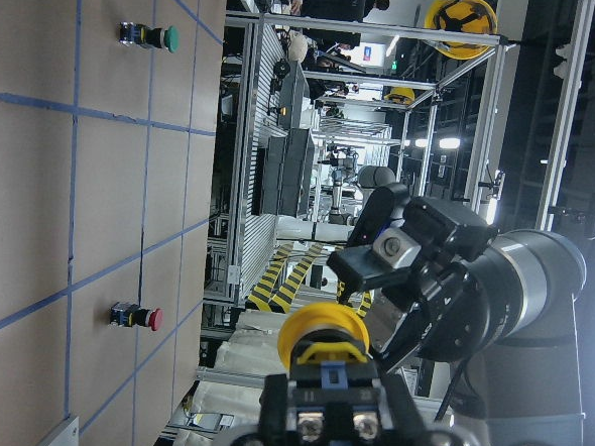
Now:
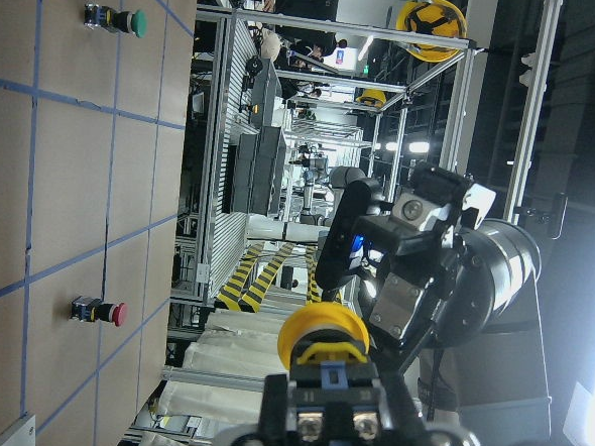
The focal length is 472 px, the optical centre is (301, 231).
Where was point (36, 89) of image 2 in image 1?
[76, 107]
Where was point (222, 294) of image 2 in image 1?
[253, 294]
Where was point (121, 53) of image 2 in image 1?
[154, 68]
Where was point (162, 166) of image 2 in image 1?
[194, 173]
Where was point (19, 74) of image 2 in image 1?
[61, 94]
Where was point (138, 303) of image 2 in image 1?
[172, 306]
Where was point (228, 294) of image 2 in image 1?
[259, 294]
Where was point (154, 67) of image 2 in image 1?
[186, 77]
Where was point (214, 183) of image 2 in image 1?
[243, 185]
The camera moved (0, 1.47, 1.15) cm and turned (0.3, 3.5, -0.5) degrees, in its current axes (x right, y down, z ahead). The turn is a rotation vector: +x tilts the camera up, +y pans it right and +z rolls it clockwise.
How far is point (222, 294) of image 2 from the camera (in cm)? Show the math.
Same point in image 1: (253, 294)
Lens distortion: small
Without the rotation = (253, 294) rotated by (-0.3, -3.5, 0.5) degrees = (223, 296)
Parallax in y = 296 - 294 = 2 px, too small to triangulate
Depth ~ 212.3 cm
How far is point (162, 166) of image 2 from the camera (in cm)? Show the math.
Same point in image 1: (194, 173)
Lens distortion: small
Without the rotation = (194, 173) rotated by (-0.3, -3.5, 0.5) degrees = (164, 174)
Parallax in y = 174 - 166 = 8 px, too small to triangulate
Depth ~ 111.2 cm
